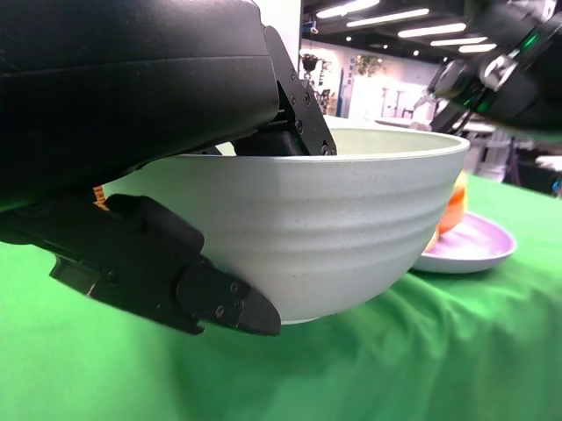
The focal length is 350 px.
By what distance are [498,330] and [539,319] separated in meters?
0.044

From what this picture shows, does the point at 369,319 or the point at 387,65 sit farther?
the point at 387,65

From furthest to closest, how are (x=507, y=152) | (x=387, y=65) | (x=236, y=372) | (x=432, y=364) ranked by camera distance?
(x=387, y=65) > (x=507, y=152) > (x=432, y=364) > (x=236, y=372)

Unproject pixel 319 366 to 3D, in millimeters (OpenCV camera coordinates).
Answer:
(20, 95, 210)

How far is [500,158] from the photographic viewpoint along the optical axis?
2.399 metres

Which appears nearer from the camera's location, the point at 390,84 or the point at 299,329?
the point at 299,329

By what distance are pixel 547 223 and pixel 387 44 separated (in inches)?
225.95

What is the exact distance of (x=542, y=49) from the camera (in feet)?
0.770

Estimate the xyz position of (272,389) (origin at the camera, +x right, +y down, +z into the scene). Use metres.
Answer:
(-0.008, 0.100, 0.191)

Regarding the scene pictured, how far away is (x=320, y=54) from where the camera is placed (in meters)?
5.148

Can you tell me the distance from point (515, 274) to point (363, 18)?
592.2 cm

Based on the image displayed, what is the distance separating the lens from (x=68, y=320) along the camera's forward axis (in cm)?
23.0

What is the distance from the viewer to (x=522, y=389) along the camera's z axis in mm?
233

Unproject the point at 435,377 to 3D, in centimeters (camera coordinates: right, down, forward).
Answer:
(10.1, 11.4, 23.2)

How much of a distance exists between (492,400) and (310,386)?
0.433 ft

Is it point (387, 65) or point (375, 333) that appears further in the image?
point (387, 65)

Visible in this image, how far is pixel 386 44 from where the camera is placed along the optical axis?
5.428 meters

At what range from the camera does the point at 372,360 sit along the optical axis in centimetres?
22.0

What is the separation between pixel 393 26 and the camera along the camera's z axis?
17.556ft

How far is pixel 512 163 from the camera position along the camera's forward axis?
2431mm

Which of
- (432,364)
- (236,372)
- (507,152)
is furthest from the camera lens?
(507,152)

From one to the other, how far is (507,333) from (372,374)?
0.425 ft
